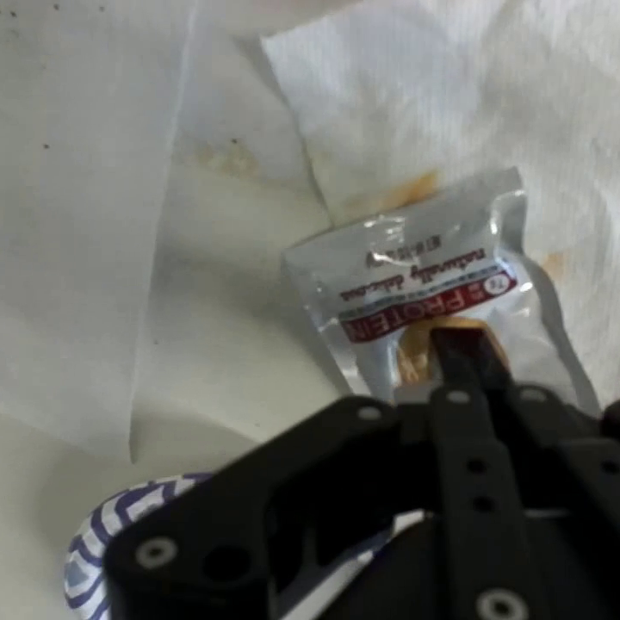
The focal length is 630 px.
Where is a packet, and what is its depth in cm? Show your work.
Pixel: (418, 269)
Edges: (337, 363), (552, 290)
Size in pixels = sqrt((552 - 337)**2 + (363 - 290)**2) = 227 px
Actual size ~ 6.7 cm
Distance = focal length * actual size / size in pixels = 630 * 6.7 / 227 = 18.6 cm
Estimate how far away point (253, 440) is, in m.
0.232
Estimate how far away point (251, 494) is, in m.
0.098
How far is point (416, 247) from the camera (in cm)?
17.9
